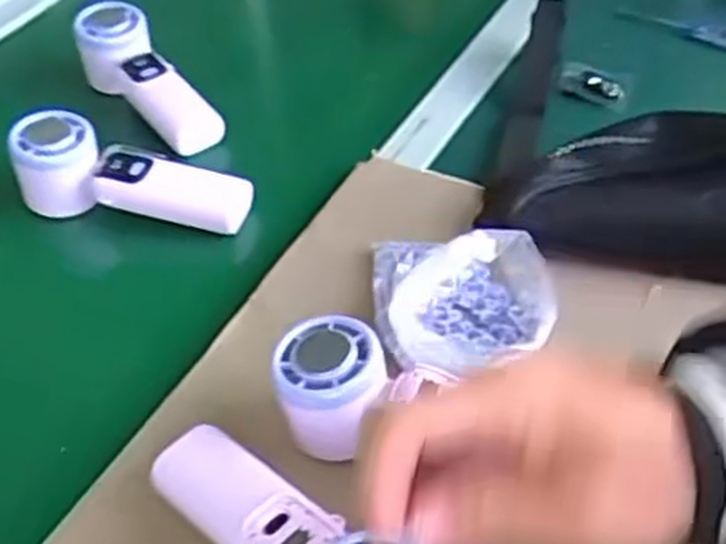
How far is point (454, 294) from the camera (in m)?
0.508
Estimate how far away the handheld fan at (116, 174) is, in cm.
61.5
